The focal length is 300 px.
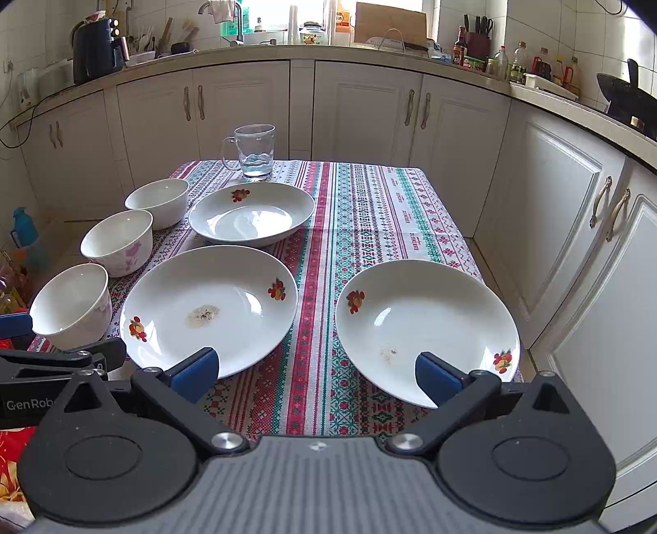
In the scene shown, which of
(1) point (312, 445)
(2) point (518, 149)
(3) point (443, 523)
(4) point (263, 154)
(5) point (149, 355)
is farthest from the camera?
(2) point (518, 149)

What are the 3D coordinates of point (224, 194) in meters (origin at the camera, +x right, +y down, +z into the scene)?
(-0.153, -0.143, 0.473)

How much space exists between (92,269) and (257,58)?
93.8 centimetres

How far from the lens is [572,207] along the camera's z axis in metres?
0.613

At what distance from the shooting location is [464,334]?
29.0 cm

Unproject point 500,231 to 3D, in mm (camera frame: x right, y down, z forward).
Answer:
(729, -204, 1054)

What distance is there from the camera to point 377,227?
1.465 ft

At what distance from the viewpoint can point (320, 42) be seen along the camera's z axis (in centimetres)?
111.6

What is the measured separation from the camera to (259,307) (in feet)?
1.034

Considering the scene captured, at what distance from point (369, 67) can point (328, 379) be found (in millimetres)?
1046

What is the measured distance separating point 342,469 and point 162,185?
1.760ft

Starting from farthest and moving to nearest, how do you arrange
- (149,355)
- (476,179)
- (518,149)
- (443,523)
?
(476,179) → (518,149) → (149,355) → (443,523)

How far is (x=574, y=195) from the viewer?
0.597 metres

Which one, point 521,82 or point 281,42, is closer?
point 521,82

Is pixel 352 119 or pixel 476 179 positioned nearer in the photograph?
pixel 352 119

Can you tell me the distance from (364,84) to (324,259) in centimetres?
86.9

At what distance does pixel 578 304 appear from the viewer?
1.958ft

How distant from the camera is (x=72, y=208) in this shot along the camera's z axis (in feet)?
4.207

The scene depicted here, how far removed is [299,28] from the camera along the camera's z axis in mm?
1084

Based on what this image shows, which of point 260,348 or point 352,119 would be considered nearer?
point 260,348

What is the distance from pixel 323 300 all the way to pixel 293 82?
0.945 metres

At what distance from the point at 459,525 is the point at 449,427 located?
0.030 meters

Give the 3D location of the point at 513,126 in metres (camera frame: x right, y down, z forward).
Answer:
(0.746, -0.593, 0.881)
